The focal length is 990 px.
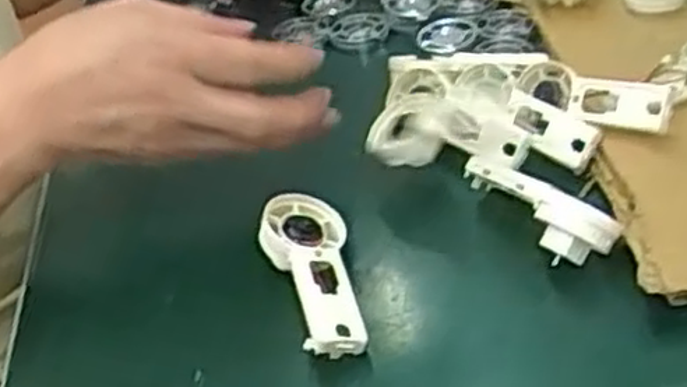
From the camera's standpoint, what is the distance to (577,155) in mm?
487

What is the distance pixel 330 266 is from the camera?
455 millimetres

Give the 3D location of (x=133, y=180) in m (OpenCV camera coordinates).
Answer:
(-0.114, -0.007, 0.551)

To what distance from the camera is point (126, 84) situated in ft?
1.52

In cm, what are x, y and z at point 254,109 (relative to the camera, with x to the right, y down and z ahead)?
(-4.1, -3.9, 46.9)

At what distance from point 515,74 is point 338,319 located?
0.19m

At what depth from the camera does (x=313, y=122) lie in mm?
490

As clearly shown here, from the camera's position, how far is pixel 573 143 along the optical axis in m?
0.49

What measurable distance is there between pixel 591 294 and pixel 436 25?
0.822 ft

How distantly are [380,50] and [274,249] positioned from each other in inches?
9.17

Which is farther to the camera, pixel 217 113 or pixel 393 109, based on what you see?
pixel 393 109

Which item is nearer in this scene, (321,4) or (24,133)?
(24,133)

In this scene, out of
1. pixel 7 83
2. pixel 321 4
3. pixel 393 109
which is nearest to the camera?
pixel 7 83

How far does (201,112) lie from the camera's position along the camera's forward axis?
469mm

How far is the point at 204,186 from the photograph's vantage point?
1.793ft

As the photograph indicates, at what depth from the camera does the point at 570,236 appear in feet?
1.41

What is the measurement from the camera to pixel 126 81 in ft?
1.52

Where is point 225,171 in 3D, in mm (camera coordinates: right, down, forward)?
(-63, -12, 538)

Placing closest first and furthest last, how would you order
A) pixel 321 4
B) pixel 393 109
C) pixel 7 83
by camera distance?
pixel 7 83 → pixel 393 109 → pixel 321 4

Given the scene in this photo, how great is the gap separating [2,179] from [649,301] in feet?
1.01

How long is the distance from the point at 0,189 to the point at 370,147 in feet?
0.59

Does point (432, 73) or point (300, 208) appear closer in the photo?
point (300, 208)

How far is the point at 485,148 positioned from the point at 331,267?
4.15 inches
